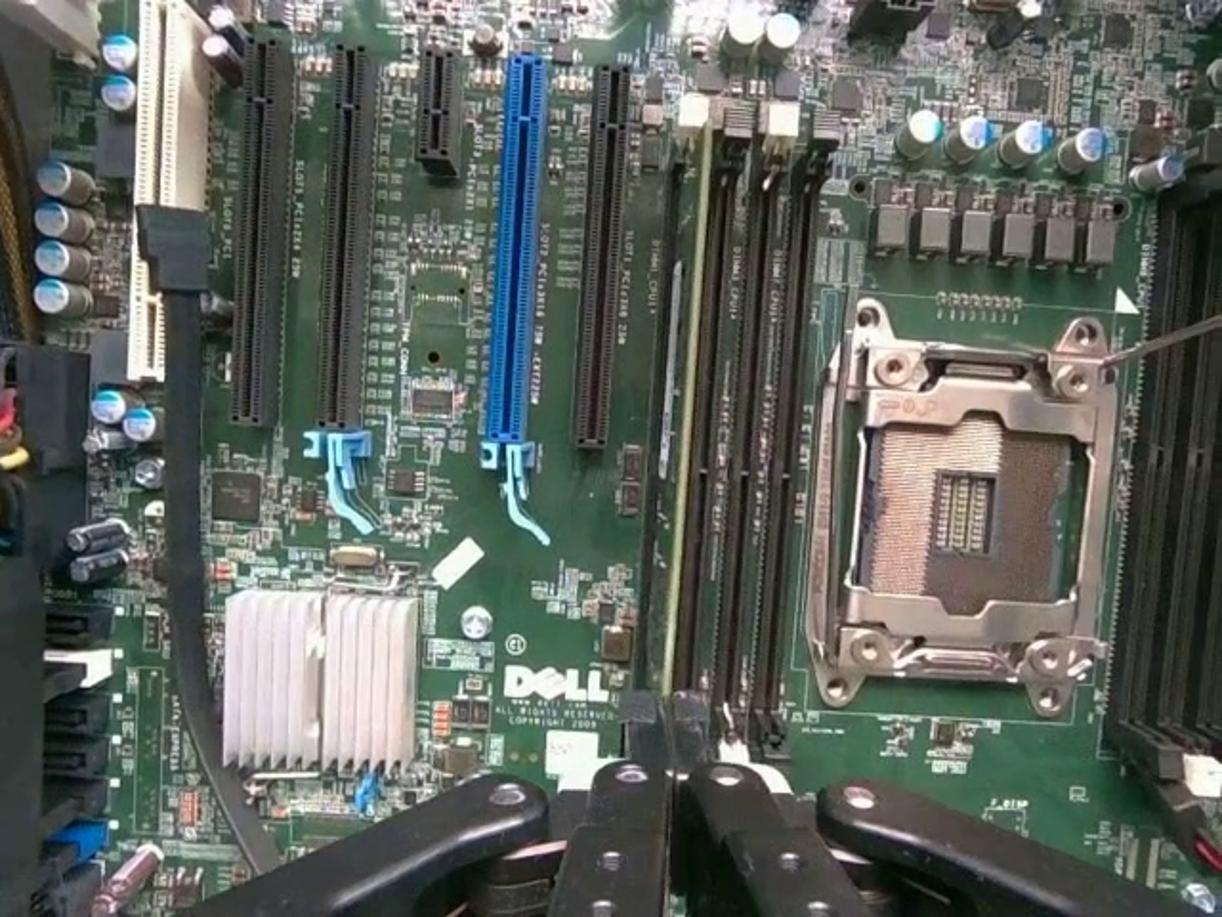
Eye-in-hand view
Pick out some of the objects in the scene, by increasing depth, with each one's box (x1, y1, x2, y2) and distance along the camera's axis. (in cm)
white expansion slot: [128, 0, 212, 382]; 16.7 cm
silver cylindrical capacitor: [99, 34, 139, 75]; 17.3 cm
silver cylindrical capacitor: [99, 75, 137, 118]; 17.3 cm
silver cylindrical capacitor: [36, 160, 95, 206]; 17.4 cm
blue expansion slot: [479, 53, 550, 544]; 17.5 cm
silver cylindrical capacitor: [34, 203, 95, 245]; 17.5 cm
silver cylindrical capacitor: [34, 241, 94, 283]; 17.6 cm
black expansion slot: [231, 36, 296, 428]; 17.6 cm
silver cylindrical capacitor: [32, 279, 94, 319]; 17.6 cm
silver cylindrical capacitor: [720, 8, 766, 59]; 17.7 cm
silver cylindrical capacitor: [758, 11, 802, 65]; 17.7 cm
black expansion slot: [317, 46, 378, 430]; 17.8 cm
silver cylindrical capacitor: [122, 407, 164, 443]; 17.8 cm
silver cylindrical capacitor: [894, 109, 943, 160]; 18.0 cm
silver cylindrical capacitor: [943, 115, 993, 164]; 18.0 cm
silver cylindrical capacitor: [997, 120, 1050, 168]; 18.0 cm
silver cylindrical capacitor: [1056, 126, 1106, 174]; 18.1 cm
silver cylindrical capacitor: [65, 518, 132, 554]; 18.2 cm
black expansion slot: [573, 65, 632, 449]; 18.3 cm
silver cylindrical capacitor: [1128, 155, 1184, 193]; 18.4 cm

